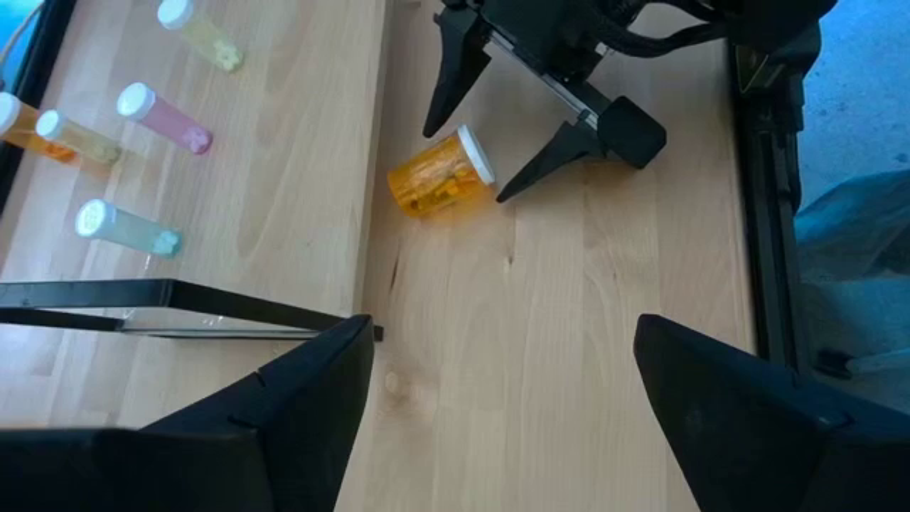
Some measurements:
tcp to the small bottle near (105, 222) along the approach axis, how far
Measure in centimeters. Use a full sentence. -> Along where the gripper points, the separation between its tips and the small bottle near (105, 222) is 19.2 centimeters.
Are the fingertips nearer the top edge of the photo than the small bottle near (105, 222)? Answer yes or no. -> No.
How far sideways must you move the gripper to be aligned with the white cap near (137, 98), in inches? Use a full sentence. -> For the fingers to line up with the white cap near (137, 98), the hand should shift 9.4 inches to the left.
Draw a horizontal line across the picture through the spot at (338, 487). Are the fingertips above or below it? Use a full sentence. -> The fingertips appear above the spot at (338, 487) in the picture.
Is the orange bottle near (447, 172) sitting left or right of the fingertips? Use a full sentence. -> Relative to my fingers, the orange bottle near (447, 172) is on my left.
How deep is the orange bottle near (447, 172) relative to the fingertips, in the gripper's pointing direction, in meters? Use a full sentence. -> Looking down the gripper's axis, the fingertips are behind the orange bottle near (447, 172) by 0.218 meters.
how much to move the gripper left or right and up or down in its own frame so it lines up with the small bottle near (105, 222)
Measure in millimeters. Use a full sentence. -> Aligning the claw with the small bottle near (105, 222) in the gripper's own frame takes 243 millimeters to the left and 24 millimeters down.
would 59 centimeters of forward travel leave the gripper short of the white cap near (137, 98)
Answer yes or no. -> No
